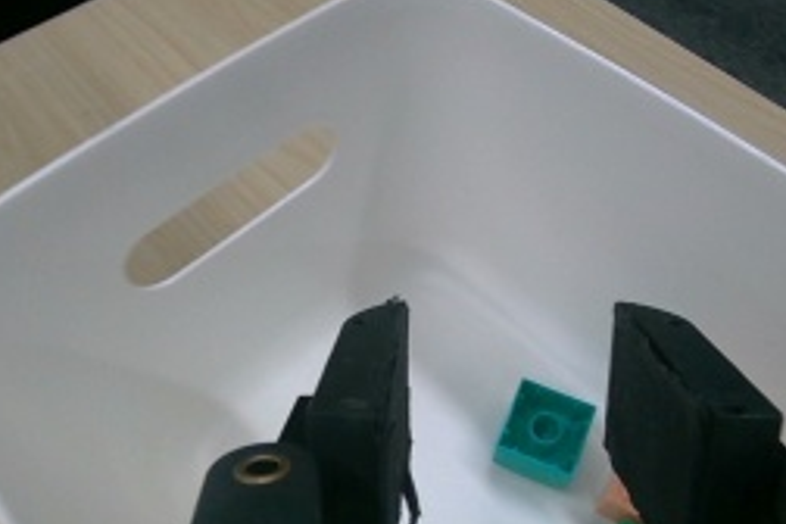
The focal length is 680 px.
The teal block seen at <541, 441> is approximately 3.1 cm in width.
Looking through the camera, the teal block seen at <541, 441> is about 26.7 cm away.
